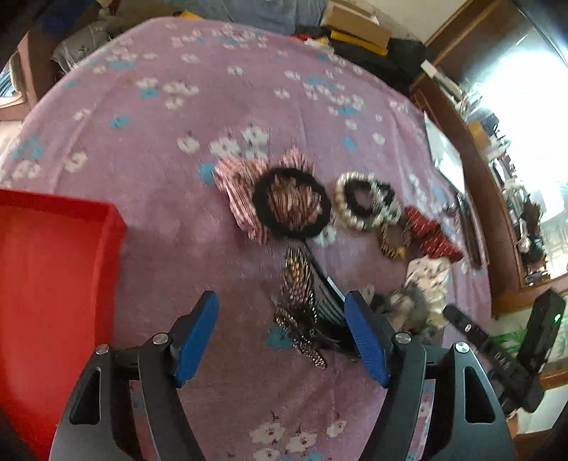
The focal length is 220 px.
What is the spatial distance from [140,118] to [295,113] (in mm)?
178

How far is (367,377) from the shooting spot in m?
0.16

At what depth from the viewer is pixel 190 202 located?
0.16 metres

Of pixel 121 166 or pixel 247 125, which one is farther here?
pixel 247 125

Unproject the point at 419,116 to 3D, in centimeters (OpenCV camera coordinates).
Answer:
(36.4, -32.0, 43.0)

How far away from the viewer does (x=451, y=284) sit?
25.5cm

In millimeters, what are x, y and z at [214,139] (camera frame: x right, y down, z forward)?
(-64, -92, 183)

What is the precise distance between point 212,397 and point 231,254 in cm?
10.6

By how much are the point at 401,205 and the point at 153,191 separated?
0.913ft

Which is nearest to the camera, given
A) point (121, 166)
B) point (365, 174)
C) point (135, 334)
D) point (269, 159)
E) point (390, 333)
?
point (390, 333)

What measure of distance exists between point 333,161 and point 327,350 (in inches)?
7.58

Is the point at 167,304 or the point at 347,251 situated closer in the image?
the point at 167,304

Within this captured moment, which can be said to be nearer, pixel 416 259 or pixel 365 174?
pixel 416 259

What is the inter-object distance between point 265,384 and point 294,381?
2.3 cm

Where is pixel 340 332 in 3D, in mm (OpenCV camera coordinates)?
(41, 68, 140)

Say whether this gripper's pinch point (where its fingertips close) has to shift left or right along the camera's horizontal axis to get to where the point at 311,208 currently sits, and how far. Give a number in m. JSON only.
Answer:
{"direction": "right", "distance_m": 0.021}

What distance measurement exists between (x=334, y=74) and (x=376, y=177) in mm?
256

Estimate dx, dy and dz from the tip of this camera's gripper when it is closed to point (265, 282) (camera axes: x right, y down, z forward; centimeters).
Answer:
(-1.3, -0.1, 2.8)

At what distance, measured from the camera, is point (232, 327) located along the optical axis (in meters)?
0.14

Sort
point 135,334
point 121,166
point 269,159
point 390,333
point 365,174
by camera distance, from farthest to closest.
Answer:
point 365,174, point 269,159, point 121,166, point 135,334, point 390,333

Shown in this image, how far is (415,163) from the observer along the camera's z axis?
1.037 ft

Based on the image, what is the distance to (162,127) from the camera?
0.17 m

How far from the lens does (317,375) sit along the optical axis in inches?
5.78

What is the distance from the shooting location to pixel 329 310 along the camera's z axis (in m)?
0.14

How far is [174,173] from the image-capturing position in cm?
15.8

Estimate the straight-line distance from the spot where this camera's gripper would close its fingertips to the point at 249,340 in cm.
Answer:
4.5

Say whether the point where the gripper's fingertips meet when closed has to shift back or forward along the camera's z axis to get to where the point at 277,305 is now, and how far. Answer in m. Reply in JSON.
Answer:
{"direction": "forward", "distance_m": 0.025}
